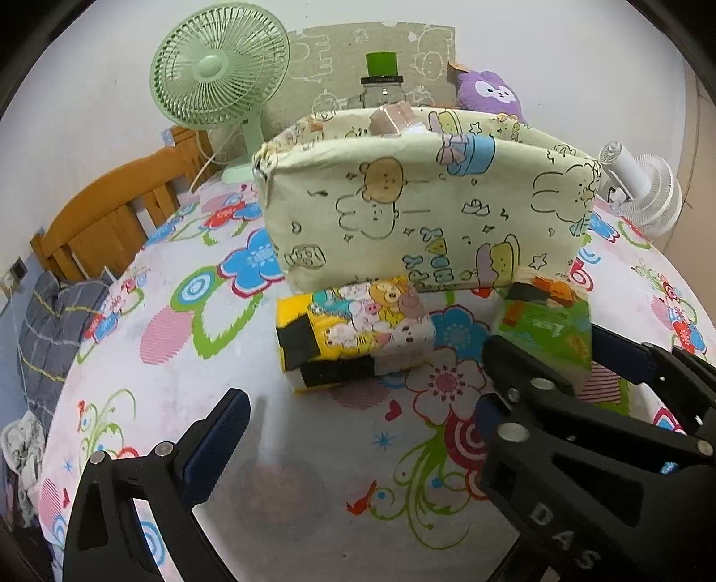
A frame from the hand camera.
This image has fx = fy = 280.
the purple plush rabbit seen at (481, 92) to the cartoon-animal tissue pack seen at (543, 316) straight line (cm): 51
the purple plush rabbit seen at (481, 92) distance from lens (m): 0.36
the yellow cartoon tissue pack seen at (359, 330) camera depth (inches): 5
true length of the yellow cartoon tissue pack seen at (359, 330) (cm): 7
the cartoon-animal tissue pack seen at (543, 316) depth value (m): 0.11
